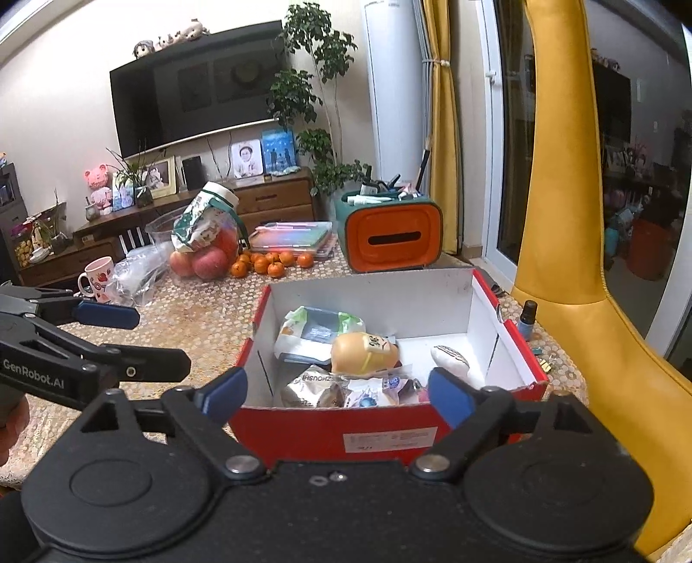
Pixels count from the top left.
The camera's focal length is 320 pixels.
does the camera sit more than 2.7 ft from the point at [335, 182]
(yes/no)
yes
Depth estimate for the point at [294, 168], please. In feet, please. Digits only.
5.9
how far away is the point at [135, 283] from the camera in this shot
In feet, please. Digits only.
2.0
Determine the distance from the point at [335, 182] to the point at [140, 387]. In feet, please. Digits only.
5.0
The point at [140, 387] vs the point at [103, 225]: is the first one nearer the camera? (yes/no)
yes
